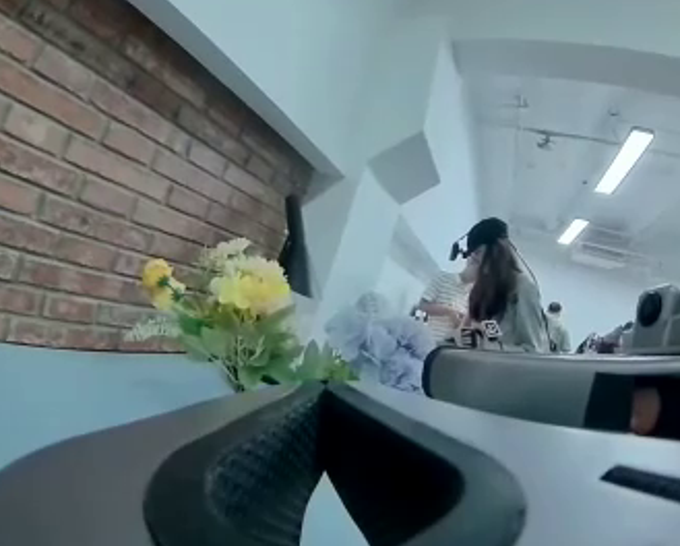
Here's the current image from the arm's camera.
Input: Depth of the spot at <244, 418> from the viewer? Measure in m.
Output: Roughly 0.083 m from the viewpoint.
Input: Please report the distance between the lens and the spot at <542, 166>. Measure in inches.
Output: That's 128.8 in.
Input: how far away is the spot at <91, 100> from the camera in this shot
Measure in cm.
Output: Maybe 41.7 cm.
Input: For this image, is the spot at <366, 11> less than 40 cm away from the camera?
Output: nope
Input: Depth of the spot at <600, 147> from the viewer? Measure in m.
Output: It's about 2.555 m away.
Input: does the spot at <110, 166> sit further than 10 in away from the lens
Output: yep
